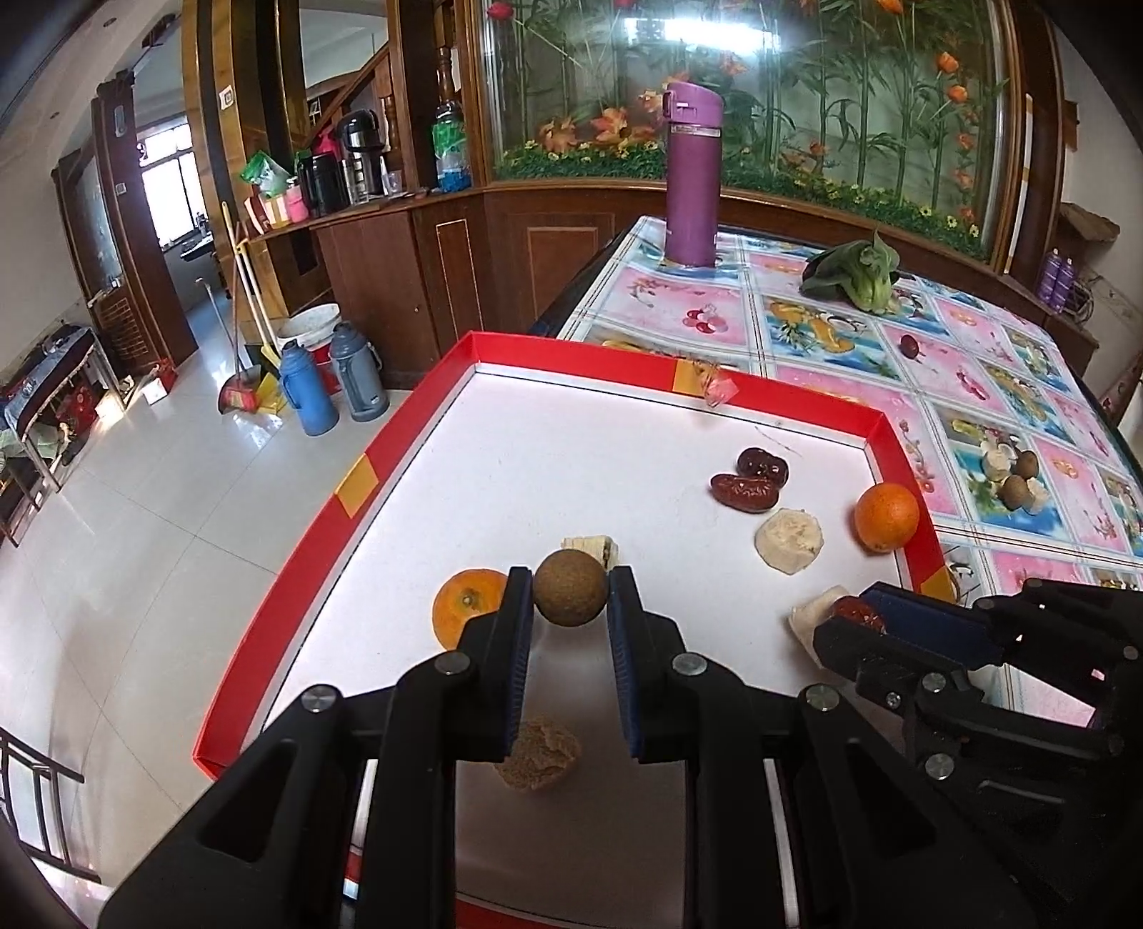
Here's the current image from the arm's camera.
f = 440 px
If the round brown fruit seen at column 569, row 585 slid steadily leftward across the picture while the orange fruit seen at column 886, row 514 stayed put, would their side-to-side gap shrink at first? no
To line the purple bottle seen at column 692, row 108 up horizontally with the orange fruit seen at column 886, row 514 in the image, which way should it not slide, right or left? left
